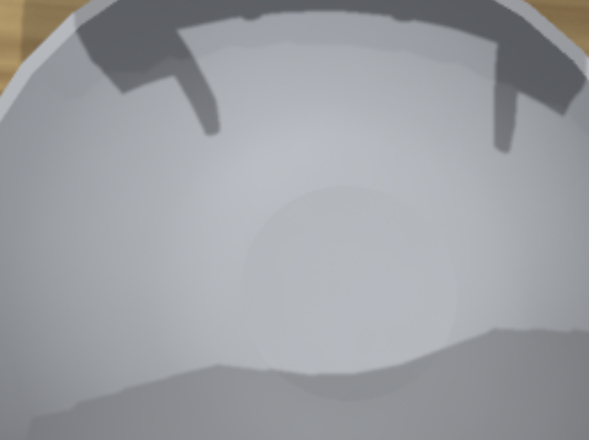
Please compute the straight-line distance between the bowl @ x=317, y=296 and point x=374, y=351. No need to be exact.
about 1 inch
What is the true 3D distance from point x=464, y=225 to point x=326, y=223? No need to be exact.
about 2 inches
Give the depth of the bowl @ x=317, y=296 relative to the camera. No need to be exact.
about 9 inches
